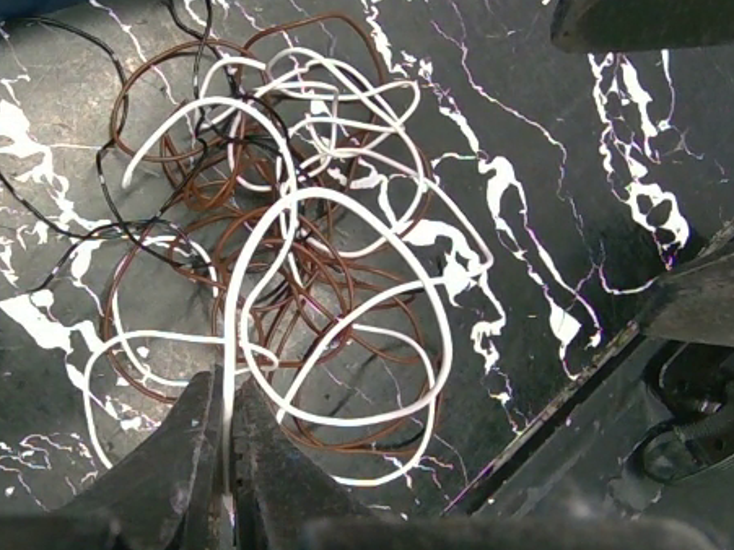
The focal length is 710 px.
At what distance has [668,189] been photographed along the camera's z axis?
376 millimetres

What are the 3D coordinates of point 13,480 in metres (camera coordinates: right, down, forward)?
(-0.131, 0.077, 0.242)

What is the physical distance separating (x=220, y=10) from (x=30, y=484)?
0.198 meters

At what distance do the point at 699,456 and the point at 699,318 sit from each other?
0.312 metres

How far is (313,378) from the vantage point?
295mm

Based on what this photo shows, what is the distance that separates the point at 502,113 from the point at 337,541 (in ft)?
1.045

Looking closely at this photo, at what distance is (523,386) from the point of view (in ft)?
1.120

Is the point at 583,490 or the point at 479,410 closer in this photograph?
the point at 479,410

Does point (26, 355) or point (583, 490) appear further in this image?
point (583, 490)

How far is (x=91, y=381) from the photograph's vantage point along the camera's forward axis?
0.254 meters

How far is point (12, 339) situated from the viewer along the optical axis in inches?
9.50

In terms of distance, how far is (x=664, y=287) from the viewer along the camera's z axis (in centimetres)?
10.7

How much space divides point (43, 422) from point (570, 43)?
0.213 meters

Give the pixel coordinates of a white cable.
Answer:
[233, 295]

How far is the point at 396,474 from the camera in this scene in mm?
312

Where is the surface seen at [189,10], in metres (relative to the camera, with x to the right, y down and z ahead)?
(-0.069, -0.103, 0.270)

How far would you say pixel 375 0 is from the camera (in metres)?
0.305

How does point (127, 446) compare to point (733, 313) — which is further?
point (127, 446)
